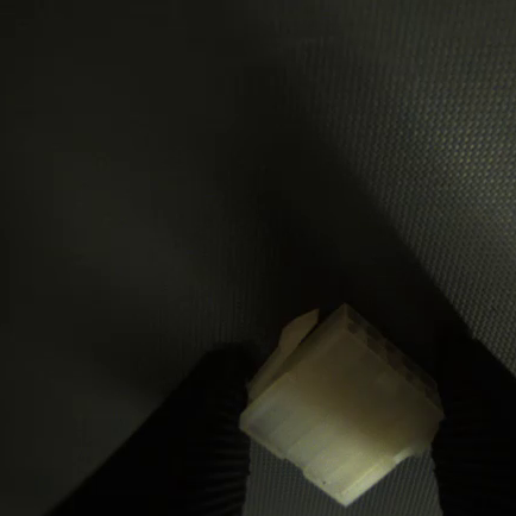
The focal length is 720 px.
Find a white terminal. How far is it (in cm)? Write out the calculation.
Position in the image: (341, 416)
Opposite edges: (274, 349), (402, 461)
Size in the image = √((402 − 274)² + (461 − 349)²) = 170 px
Physical size ≈ 2.8 cm
Distance = focal length × physical size / size in the image = 720 × 2.8 / 170 = 11.9 cm
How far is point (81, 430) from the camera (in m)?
0.134
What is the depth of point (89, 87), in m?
0.110
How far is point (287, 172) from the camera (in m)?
0.116
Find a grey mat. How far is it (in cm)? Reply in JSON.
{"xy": [494, 178], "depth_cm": 11.8}
